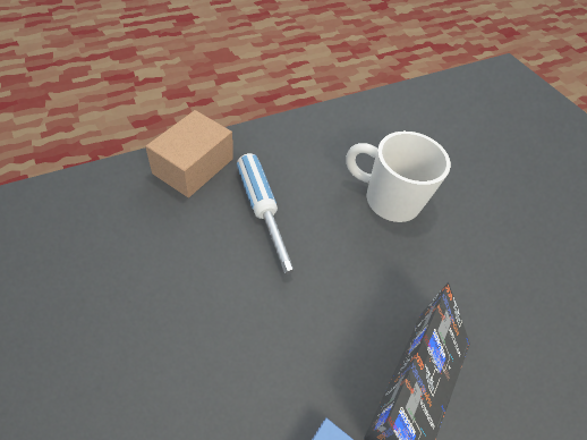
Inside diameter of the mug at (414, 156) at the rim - 63mm
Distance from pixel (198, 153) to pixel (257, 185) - 66mm
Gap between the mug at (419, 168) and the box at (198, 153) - 122mm
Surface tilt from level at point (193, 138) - 0°
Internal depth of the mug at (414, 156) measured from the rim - 65mm
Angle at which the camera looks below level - 55°
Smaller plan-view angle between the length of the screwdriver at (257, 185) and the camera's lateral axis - 70°
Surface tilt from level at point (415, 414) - 54°
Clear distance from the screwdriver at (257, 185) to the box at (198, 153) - 14mm
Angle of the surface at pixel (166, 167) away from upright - 1°
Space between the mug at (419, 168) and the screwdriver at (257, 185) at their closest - 85mm
